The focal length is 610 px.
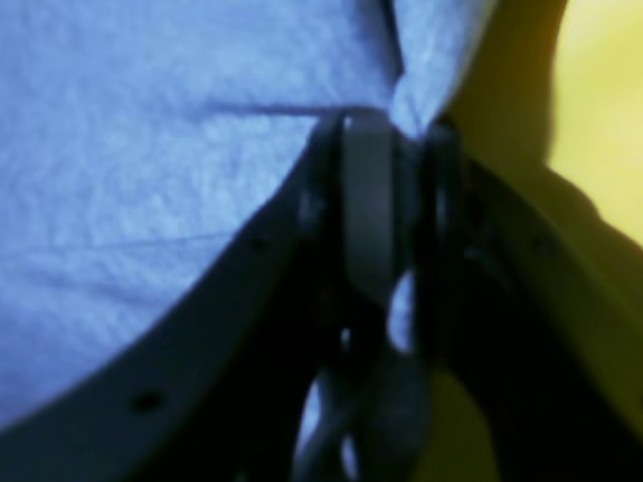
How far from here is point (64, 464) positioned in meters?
0.056

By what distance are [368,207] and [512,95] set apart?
0.047 meters

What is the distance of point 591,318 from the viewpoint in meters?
0.069

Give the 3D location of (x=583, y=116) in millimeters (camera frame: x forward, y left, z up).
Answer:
(115, -52, 24)

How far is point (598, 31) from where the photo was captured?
0.113m

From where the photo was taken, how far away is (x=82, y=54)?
0.166 m

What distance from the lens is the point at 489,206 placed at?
9.1 cm

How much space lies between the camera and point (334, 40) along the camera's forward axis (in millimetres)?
120

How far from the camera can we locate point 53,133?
0.172 m

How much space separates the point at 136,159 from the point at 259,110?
0.039 m

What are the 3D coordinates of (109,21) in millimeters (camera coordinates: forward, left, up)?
(160, 54, 57)

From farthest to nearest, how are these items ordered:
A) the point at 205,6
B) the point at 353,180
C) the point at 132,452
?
1. the point at 205,6
2. the point at 353,180
3. the point at 132,452

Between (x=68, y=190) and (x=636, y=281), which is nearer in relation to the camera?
(x=636, y=281)

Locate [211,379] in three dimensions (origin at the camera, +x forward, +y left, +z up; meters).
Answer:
(0.065, 0.011, -0.014)

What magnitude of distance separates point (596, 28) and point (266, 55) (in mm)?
69

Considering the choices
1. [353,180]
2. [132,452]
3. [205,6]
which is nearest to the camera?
[132,452]

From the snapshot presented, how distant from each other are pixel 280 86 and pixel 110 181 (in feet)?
0.185

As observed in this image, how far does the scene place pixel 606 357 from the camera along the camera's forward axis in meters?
0.063

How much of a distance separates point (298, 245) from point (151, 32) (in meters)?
0.093

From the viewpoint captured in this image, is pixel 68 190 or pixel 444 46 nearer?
pixel 444 46

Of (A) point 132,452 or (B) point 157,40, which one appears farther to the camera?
(B) point 157,40

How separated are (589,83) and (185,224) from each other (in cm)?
9.5

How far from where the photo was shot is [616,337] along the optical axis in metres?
0.065
